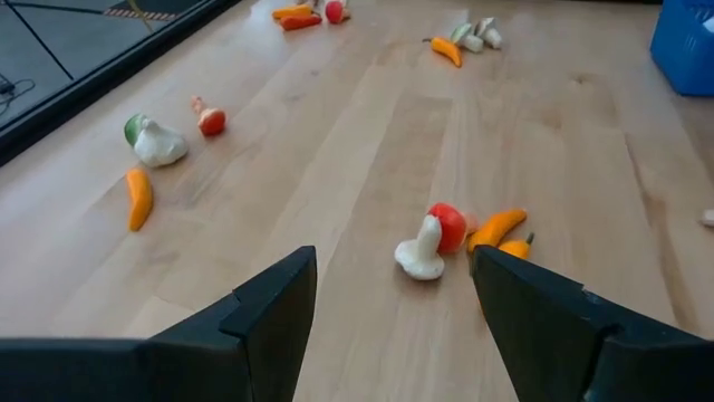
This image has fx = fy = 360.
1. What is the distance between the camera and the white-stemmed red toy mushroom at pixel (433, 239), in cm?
19.6
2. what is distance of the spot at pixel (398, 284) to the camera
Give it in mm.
209
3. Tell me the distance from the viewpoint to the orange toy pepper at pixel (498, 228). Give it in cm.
21.8
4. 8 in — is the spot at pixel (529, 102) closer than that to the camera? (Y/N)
N.
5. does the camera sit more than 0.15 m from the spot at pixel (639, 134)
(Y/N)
Y.
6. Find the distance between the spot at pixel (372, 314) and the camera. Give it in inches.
7.7
